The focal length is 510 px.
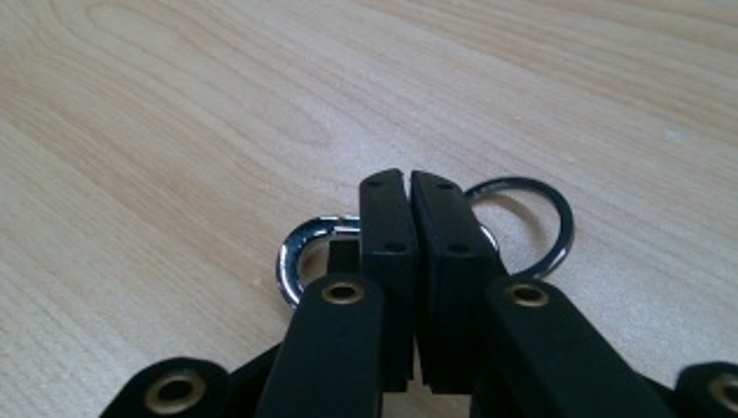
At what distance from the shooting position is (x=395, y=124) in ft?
0.441

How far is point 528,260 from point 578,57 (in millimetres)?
63

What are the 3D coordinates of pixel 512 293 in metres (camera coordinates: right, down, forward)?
(0.020, 0.012, 0.072)

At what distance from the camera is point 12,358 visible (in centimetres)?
11.5

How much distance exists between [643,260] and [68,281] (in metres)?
0.134

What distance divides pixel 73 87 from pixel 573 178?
0.145 meters

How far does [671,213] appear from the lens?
117mm

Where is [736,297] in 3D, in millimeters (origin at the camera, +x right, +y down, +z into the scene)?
(77, 19, 107)

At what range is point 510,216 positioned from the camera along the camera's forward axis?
0.120 m

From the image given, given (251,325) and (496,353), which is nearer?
(496,353)

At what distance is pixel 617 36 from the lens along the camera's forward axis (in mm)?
142

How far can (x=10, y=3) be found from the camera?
0.565ft

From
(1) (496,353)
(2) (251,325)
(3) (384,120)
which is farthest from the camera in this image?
(3) (384,120)

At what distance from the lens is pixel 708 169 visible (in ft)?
0.397

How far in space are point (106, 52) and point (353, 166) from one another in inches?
3.61

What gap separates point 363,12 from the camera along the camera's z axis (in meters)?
0.155

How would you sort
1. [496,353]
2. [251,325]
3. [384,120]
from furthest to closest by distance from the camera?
1. [384,120]
2. [251,325]
3. [496,353]

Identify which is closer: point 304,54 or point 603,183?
point 603,183

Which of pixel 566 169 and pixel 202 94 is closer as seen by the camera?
pixel 566 169

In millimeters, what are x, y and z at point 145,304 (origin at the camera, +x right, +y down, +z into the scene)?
(-52, 22, 118)

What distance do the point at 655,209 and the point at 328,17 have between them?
0.345 feet

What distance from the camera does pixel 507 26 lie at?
0.147 meters

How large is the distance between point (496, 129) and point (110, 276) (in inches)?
4.03
